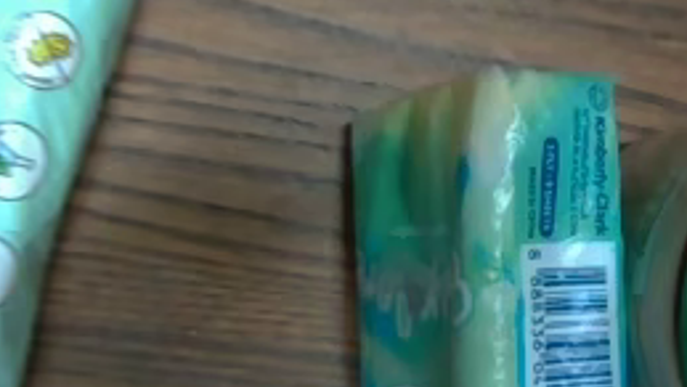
Verify: the spot at (30, 62) has smaller depth from the camera than the spot at (330, 75). Yes or no? yes
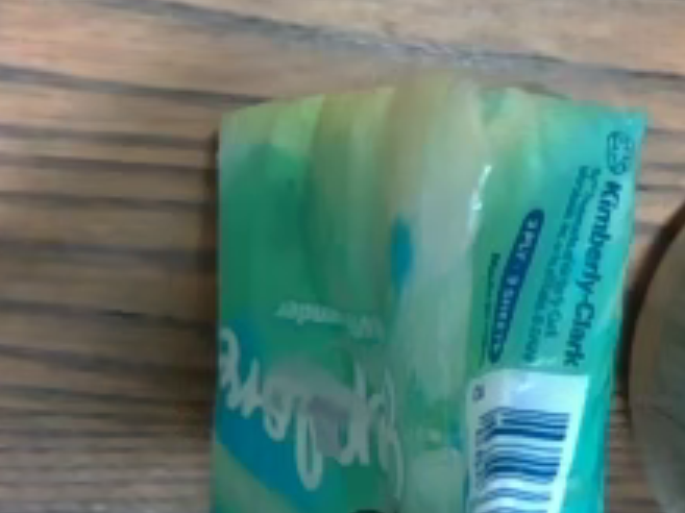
Verify: the spot at (214, 355) has smaller depth from the camera than the spot at (467, 348). Yes or no? no
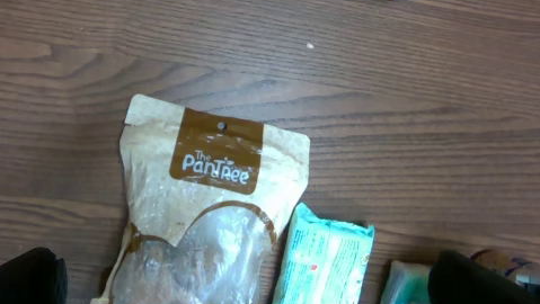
Verify: the spot at (470, 16) has smaller depth from the camera than the spot at (211, 220). Yes or no? no
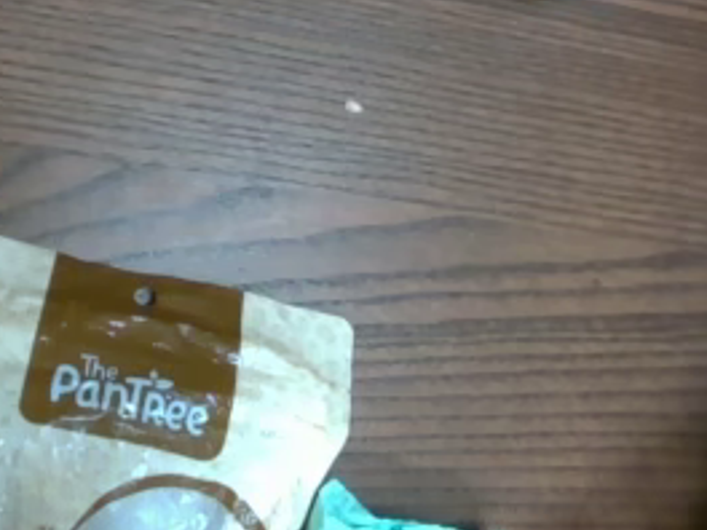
Verify: the spot at (54, 277) has smaller depth from the camera than the spot at (595, 4). Yes or no? yes
